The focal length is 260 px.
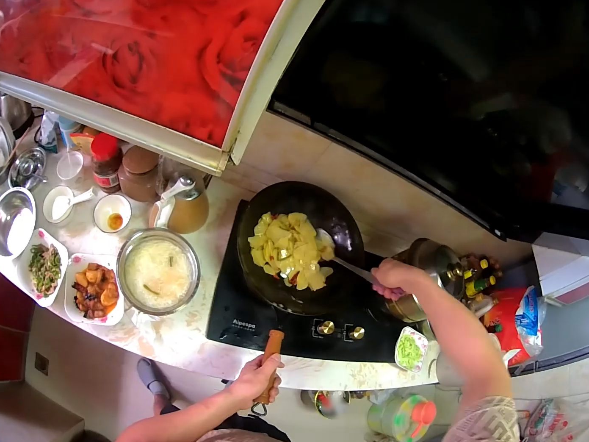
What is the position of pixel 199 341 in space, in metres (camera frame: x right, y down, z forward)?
(-0.240, 0.293, 0.562)

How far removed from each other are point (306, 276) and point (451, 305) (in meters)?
0.39

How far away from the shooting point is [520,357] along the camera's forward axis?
53.8cm

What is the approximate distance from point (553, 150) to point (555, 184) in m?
0.13

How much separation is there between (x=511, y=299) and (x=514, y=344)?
17.1 cm

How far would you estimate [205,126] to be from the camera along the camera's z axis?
7.09 inches

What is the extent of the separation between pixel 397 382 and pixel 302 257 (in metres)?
0.53

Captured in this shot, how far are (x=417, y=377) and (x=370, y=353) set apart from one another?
0.20 m

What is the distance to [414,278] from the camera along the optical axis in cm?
41.2

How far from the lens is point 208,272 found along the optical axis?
0.64 metres

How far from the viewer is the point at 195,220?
2.208ft

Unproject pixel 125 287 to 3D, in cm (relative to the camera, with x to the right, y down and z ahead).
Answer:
(-39.7, 15.5, 50.1)

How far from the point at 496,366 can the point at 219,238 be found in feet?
2.23

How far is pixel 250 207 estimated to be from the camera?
59.0cm

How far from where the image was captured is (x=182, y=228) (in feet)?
2.13

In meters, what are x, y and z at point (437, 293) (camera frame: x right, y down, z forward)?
(0.220, 0.116, 0.351)

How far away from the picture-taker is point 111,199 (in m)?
0.58

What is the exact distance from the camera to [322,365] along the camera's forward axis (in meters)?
0.64
